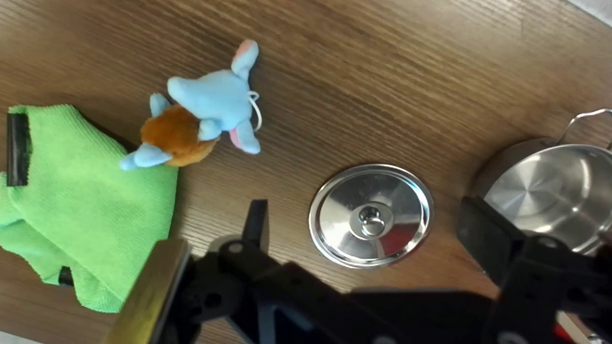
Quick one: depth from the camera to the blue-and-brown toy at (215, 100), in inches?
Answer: 8.4 inches, roughly.
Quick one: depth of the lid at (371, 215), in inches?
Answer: 11.1 inches, roughly.
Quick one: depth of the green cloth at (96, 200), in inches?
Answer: 9.5 inches, roughly.
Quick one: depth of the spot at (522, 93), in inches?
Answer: 9.6 inches, roughly.
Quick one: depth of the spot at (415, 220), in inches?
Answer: 11.2 inches, roughly.
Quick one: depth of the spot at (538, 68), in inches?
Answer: 9.4 inches, roughly.
